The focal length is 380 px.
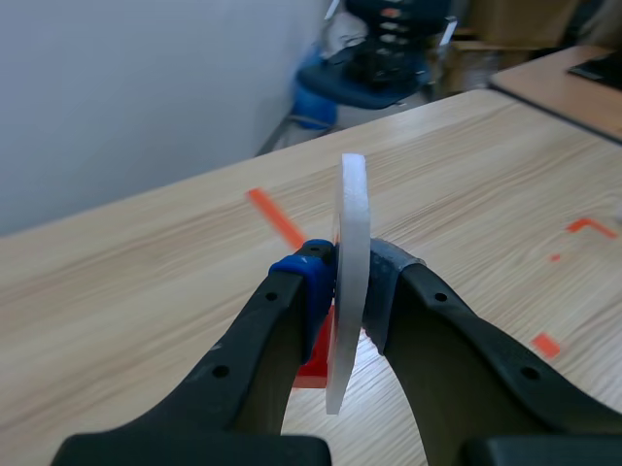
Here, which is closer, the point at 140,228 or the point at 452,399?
the point at 452,399

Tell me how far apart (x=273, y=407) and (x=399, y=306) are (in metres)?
0.05

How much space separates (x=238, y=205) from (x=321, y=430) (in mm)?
263

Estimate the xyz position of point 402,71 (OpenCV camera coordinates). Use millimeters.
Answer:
(323, -621, 1389)

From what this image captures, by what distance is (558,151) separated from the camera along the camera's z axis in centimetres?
55.9

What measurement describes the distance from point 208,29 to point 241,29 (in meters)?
0.20

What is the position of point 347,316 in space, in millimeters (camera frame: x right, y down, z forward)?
(11, 25, 126)

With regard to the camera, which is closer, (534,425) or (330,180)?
(534,425)

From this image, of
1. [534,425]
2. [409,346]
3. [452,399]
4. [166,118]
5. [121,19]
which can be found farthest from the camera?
[166,118]

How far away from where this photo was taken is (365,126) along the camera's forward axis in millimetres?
588

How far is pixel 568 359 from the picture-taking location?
31.6cm

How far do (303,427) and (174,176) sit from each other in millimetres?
1003

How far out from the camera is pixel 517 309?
1.155ft

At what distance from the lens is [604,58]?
0.81 meters

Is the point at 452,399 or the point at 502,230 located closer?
the point at 452,399

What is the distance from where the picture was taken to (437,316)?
4.15 inches

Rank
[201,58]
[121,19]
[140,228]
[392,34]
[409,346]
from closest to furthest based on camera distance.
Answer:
[409,346] → [140,228] → [121,19] → [201,58] → [392,34]

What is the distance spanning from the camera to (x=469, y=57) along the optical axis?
1.91 m

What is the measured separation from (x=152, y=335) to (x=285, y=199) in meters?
0.21

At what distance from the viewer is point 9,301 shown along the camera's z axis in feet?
1.09

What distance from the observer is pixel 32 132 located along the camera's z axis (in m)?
0.69

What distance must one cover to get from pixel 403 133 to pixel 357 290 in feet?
1.66

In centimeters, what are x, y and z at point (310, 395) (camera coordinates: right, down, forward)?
(-0.3, 11.7, 28.6)
